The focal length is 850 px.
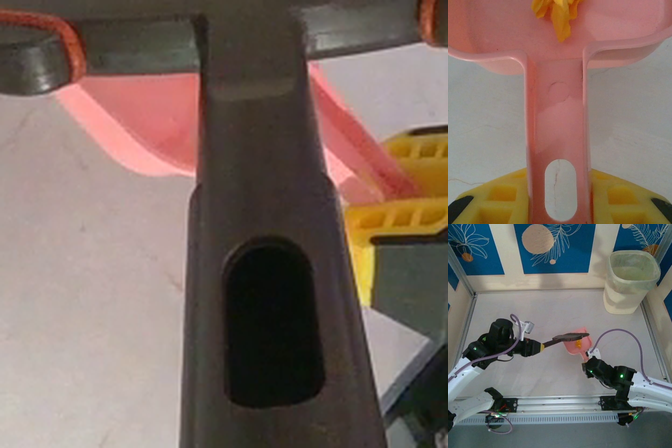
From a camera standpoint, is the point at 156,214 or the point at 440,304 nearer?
the point at 440,304

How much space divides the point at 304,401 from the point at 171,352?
322 millimetres

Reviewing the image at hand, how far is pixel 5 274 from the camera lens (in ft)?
1.222

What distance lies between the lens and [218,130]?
132mm

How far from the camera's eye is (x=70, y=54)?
0.169 m

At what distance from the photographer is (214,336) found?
10.1cm

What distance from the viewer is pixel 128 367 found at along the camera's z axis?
1.295 feet

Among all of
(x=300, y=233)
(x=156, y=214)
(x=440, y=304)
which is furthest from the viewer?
(x=156, y=214)

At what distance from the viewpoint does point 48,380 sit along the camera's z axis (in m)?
0.372

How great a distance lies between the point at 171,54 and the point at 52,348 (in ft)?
0.770

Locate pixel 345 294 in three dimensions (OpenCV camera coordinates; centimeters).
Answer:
(1.6, 0.9, 10.7)

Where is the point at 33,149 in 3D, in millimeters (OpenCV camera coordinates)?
(-87, -34, 396)

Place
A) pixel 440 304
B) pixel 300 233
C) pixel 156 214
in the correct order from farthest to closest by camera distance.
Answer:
1. pixel 156 214
2. pixel 440 304
3. pixel 300 233

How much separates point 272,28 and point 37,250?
25.2 cm

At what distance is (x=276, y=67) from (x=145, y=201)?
0.934 ft

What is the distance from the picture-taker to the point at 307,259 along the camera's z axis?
0.108 meters

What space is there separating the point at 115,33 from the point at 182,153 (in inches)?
3.88

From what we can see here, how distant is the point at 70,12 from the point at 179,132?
0.098m

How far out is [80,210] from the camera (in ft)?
1.319

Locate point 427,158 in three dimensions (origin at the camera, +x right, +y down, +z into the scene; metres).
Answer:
(0.083, -0.027, 0.338)

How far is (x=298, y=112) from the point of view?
13.4 cm
